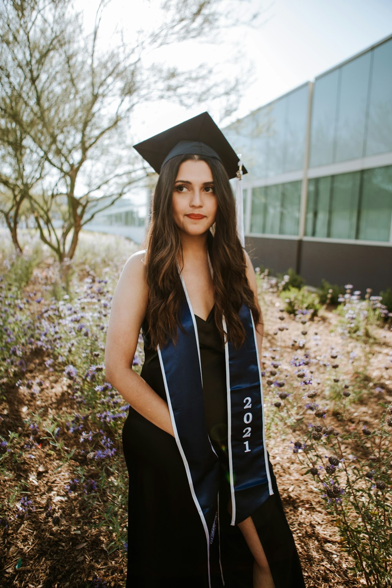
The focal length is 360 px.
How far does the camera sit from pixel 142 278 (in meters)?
1.50

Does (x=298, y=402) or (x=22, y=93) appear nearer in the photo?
(x=298, y=402)

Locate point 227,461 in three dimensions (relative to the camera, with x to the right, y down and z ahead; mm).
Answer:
(138, 724, 1555)

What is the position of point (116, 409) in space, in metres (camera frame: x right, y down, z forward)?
(-0.53, 0.77, 2.38)

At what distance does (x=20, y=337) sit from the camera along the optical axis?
11.9 feet

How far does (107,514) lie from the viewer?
1.69 m

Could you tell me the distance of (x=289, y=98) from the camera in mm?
13203

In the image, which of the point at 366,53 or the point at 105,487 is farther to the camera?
the point at 366,53

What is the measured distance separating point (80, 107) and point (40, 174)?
234 cm

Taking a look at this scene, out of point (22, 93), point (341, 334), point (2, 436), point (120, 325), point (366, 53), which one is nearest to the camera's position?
point (120, 325)

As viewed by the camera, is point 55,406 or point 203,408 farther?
point 55,406

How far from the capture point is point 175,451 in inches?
55.8

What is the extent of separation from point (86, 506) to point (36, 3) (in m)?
6.08

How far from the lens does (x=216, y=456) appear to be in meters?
1.49

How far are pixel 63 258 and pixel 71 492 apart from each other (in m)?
7.28

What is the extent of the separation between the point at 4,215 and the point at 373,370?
11706mm

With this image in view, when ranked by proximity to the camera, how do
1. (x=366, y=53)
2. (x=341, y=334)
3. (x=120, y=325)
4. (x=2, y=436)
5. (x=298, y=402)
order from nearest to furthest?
(x=120, y=325) < (x=2, y=436) < (x=298, y=402) < (x=341, y=334) < (x=366, y=53)

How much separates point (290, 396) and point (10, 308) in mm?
3182

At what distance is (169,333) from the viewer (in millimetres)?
1451

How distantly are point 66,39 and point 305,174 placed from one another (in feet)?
29.3

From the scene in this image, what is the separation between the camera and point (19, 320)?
3.83m

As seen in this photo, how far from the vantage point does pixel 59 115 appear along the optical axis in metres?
6.87

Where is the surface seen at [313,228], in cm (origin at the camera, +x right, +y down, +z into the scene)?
(406, -227, 1238)
